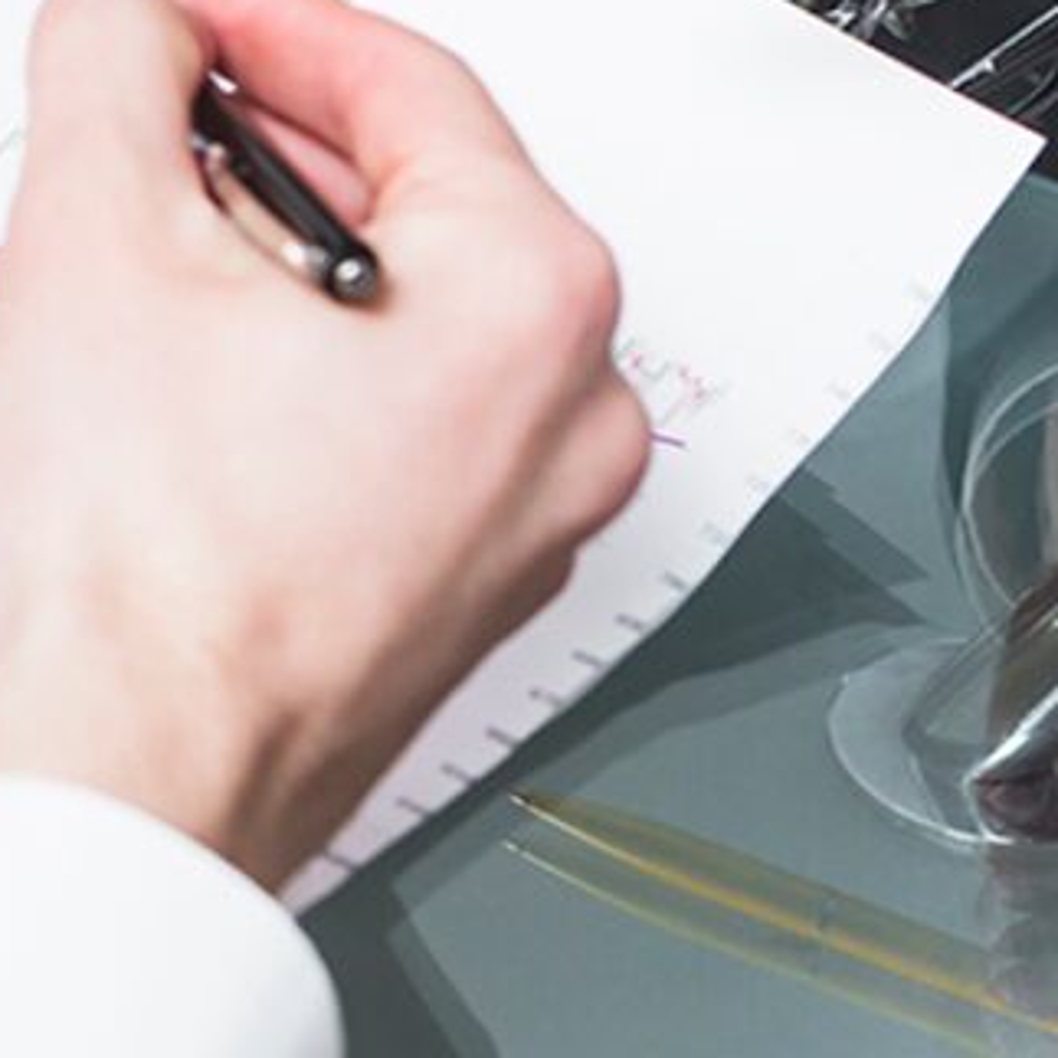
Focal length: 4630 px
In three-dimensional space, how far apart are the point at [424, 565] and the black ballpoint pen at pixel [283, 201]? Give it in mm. 55mm
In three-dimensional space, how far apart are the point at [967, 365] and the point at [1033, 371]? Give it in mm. 12mm
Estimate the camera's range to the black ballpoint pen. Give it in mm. 643mm
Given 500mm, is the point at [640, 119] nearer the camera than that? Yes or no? No
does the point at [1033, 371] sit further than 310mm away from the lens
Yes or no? Yes
